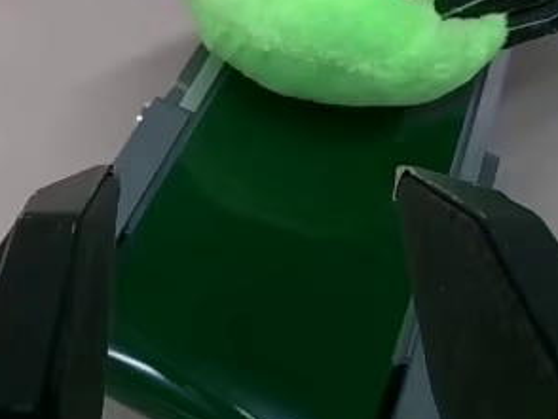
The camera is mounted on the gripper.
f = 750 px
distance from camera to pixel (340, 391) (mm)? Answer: 191 millimetres
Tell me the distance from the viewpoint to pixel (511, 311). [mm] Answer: 74 millimetres
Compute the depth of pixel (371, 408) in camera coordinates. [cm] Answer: 19.0 centimetres
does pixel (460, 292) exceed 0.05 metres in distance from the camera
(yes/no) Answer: yes
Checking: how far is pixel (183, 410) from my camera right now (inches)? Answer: 7.3 inches
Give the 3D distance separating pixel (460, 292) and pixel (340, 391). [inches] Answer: 4.4 inches
